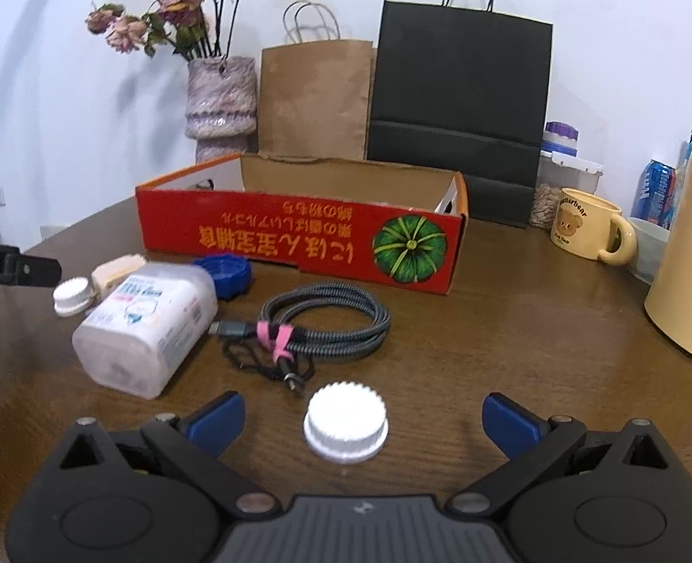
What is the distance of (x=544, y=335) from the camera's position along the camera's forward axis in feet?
0.83

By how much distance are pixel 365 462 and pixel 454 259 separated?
18.2 centimetres

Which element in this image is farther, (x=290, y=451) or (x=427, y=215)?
(x=427, y=215)

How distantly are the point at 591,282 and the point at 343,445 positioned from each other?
0.35 meters

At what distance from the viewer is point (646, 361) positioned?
0.728 feet

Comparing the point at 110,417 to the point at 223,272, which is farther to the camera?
the point at 223,272

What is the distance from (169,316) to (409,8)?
51.5cm

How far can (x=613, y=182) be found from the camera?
0.53 meters

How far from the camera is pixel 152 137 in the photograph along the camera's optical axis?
0.73 m

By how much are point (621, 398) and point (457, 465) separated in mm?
139

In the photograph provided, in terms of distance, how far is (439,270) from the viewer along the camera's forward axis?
0.29m

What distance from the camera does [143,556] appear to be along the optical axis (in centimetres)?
3.6

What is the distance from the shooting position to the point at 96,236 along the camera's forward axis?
1.355 feet

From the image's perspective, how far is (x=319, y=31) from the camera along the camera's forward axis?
0.56 metres

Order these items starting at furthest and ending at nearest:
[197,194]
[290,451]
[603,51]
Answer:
[603,51] → [197,194] → [290,451]

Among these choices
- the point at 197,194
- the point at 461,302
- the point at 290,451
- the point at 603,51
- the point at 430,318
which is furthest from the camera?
the point at 603,51

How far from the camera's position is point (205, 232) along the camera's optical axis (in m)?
0.33

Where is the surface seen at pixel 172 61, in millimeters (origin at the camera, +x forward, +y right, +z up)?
(640, -389, 494)

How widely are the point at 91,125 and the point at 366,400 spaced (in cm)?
104.2

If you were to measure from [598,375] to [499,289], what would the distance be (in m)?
0.13

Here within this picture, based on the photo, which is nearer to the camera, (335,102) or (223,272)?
(223,272)

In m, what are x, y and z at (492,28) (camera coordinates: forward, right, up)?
(0.399, 0.200, 0.367)

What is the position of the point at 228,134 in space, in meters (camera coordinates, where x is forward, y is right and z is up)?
(0.571, -0.203, 0.254)
